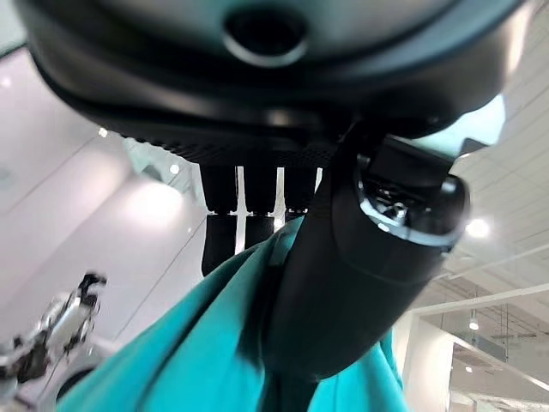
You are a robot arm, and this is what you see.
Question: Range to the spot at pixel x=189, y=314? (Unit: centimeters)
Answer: About 8.2 cm from the camera.

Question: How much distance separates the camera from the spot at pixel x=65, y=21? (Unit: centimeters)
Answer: Its depth is about 4.1 cm.

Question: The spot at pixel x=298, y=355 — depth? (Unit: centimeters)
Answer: About 7.8 cm from the camera.

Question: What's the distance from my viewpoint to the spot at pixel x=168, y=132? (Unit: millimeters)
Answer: 61 mm.

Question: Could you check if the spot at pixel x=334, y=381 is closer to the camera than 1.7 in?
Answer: no

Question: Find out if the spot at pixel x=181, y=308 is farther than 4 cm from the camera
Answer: yes

